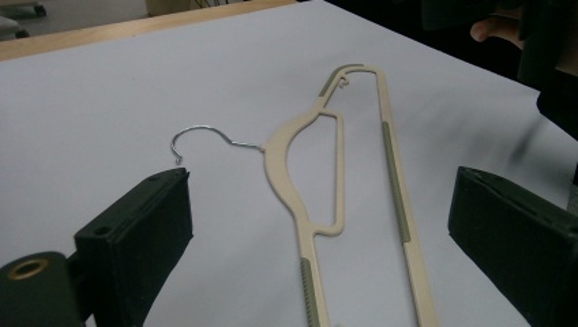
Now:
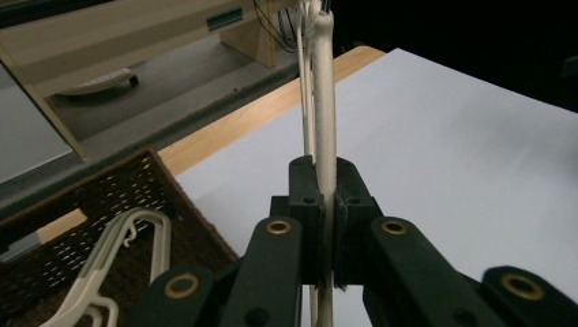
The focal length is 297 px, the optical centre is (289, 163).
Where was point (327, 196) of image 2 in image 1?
moved
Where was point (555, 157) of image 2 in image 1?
[482, 113]
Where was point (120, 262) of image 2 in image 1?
out of view
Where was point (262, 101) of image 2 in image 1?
[128, 24]
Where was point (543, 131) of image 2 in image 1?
[469, 87]
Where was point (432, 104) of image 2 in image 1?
[348, 49]
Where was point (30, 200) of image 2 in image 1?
out of view
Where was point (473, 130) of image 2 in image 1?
[392, 77]
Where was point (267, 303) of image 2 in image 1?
on the gripper
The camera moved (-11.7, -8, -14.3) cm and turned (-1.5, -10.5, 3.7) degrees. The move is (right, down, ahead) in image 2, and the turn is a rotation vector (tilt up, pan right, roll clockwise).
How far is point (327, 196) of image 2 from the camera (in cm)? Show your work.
Same point in image 1: it moved, so can't triangulate
Estimated depth: about 8.8 cm
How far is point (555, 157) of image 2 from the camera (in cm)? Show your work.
Same point in image 1: (482, 113)
Lens distortion: small
With the camera's turn undone = (482, 113) rotated by (1.5, 10.5, -3.7) degrees = (568, 80)
Disparity in y = 80 - 157 = -77 px
Pixels from centre = 80 - 163 = -83 px
Depth = (focal length * move down - pixels from centre * move ahead) / disparity = (297 * (-8) - (-83) * (-14.3)) / (-77) = (-2376 - 1186.9) / (-77) = -3562.9 / (-77) = 46.3 cm
